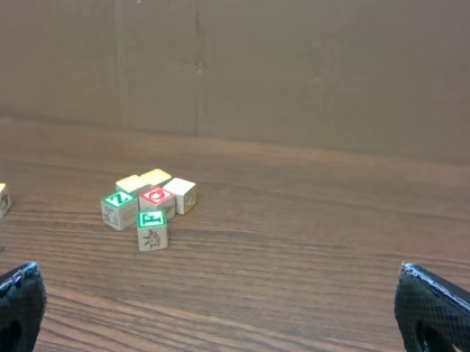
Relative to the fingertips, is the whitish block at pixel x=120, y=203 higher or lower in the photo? Higher.
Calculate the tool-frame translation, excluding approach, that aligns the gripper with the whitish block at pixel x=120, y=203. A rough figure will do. Left by 110 mm, then down by 151 mm.
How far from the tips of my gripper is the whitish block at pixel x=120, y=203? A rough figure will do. 330 mm.
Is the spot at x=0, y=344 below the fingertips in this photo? Yes.
